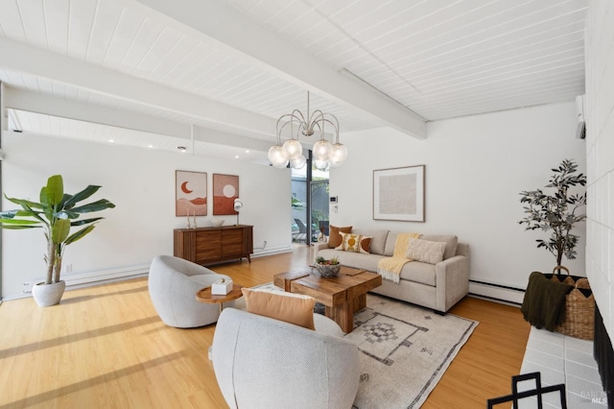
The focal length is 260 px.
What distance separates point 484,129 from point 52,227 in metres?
6.17

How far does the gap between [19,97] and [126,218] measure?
235cm

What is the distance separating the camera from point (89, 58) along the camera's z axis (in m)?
2.50

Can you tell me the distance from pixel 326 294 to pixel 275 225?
190 inches

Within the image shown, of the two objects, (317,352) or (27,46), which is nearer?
(317,352)

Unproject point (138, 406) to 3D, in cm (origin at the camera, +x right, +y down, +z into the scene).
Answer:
(-117, 140, 183)

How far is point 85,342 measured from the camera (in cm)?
266

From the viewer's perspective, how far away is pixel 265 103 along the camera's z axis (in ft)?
12.0

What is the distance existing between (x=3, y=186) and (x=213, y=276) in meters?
3.48

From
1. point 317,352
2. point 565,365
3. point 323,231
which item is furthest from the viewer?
point 323,231

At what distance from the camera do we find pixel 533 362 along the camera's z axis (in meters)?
2.04

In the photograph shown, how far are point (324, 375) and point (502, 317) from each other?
117 inches

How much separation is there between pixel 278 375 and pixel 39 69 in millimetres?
3190

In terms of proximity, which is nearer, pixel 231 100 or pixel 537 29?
pixel 537 29

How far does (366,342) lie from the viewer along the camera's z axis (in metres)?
2.63

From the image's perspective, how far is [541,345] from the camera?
2.27 metres

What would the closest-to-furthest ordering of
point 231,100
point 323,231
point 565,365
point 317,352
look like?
1. point 317,352
2. point 565,365
3. point 231,100
4. point 323,231

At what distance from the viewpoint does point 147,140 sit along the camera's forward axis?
16.0 ft

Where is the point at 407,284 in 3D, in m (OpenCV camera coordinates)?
(1.33, 1.06, 3.51)

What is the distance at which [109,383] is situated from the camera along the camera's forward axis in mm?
2062

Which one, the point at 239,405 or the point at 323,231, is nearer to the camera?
the point at 239,405

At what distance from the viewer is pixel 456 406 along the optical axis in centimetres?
183

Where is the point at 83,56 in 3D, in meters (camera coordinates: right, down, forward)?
(-2.09, -1.39, 2.47)
